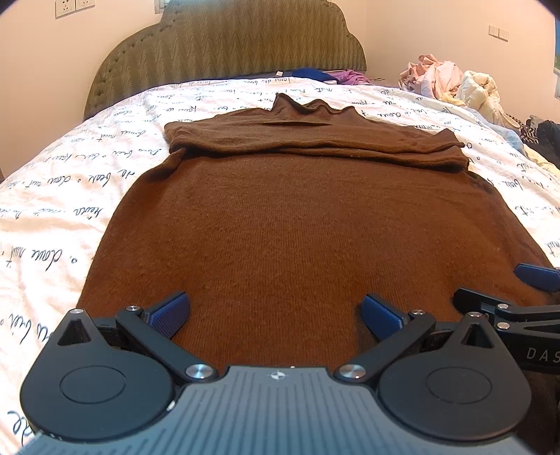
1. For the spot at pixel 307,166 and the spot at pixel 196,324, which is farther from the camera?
the spot at pixel 307,166
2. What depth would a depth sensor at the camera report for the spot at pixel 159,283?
143 millimetres
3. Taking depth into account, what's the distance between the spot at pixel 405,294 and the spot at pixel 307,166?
166 millimetres
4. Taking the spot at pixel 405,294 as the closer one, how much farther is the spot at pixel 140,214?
43 millimetres
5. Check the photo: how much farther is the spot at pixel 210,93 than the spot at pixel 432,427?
482 millimetres
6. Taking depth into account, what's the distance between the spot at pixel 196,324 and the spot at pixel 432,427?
117 millimetres
